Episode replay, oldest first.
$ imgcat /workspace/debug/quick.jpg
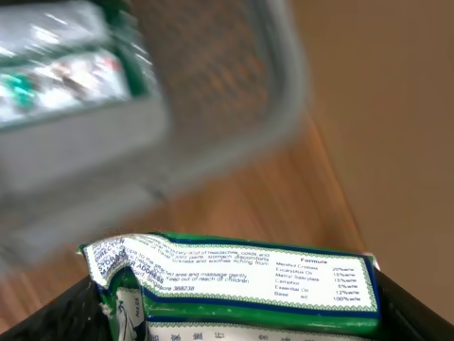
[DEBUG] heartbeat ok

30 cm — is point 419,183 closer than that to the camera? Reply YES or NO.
NO
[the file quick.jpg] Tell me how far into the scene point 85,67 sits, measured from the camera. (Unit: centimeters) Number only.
41.1
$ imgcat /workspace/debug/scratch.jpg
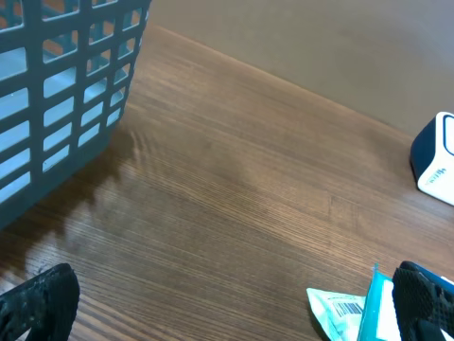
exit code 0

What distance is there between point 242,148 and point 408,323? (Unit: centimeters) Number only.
32.0
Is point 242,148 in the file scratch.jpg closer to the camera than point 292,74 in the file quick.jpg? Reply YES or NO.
NO
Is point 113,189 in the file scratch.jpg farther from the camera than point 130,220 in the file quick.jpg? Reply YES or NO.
NO
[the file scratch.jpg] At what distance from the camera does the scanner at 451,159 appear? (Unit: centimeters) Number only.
42.0
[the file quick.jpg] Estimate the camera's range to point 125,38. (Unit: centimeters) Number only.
43.7
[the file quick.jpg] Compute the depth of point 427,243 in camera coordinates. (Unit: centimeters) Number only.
59.3
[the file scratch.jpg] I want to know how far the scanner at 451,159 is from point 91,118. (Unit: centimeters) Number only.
46.1
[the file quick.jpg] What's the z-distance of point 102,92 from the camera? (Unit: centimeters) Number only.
42.2
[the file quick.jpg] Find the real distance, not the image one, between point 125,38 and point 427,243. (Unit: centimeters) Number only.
65.6
